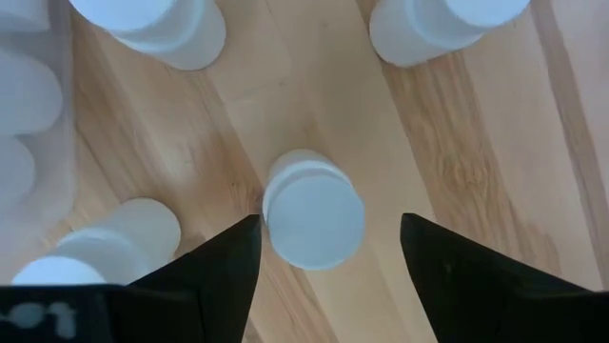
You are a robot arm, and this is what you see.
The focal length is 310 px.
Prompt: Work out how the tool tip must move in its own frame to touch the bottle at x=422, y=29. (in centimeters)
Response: right by 3.4, up by 6.8, forward by 3.4

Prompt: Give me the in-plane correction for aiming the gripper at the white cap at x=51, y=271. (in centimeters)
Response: left by 9.9, down by 1.2

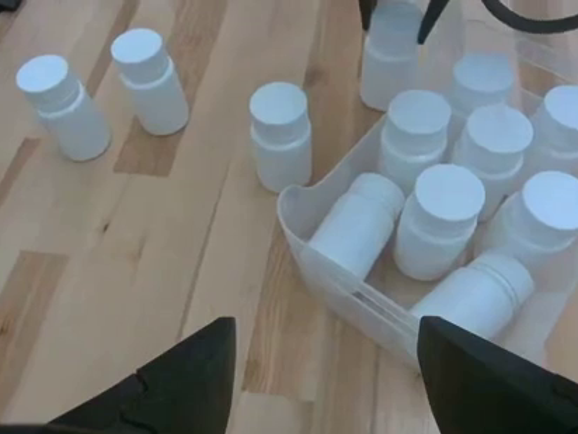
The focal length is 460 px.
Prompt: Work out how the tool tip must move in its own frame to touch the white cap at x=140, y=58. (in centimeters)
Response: left by 10.9, up by 7.3, forward by 23.6

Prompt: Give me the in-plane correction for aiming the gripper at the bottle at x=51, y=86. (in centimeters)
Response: left by 16.6, up by 5.5

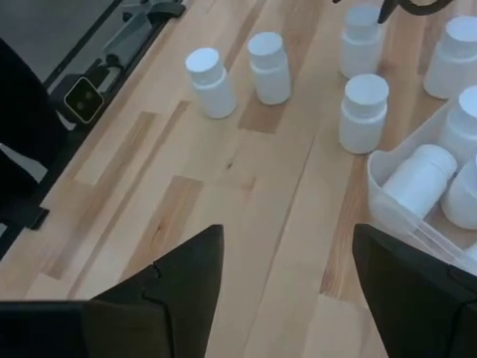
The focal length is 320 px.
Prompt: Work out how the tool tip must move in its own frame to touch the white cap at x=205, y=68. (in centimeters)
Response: left by 6.5, up by 4.8, forward by 24.3

